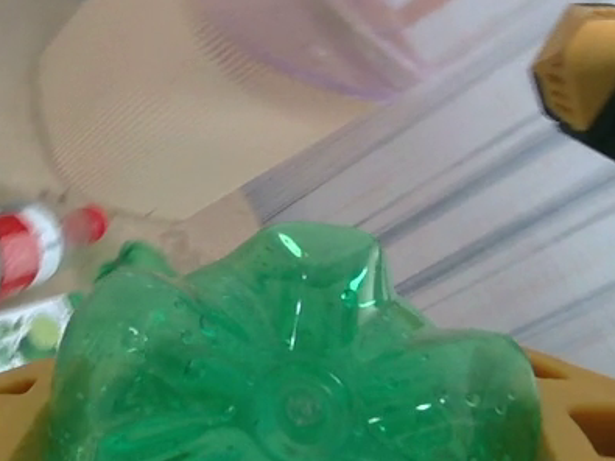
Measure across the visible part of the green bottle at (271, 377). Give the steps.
True span ≈ 5.7 cm
Edges: (55, 377), (533, 377)
Apparent span = 533 − 55 = 478 px
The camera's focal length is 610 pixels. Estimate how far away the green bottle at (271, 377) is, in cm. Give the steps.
Distance from the camera = focal length × true span / apparent span = 610 × 5.7 / 478 = 7.3 cm
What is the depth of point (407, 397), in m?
0.069
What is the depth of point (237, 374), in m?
0.071
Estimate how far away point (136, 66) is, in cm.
50.3
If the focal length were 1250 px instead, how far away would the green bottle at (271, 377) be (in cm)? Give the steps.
Distance from the camera = focal length × true span / apparent span = 1250 × 5.7 / 478 = 14.9 cm
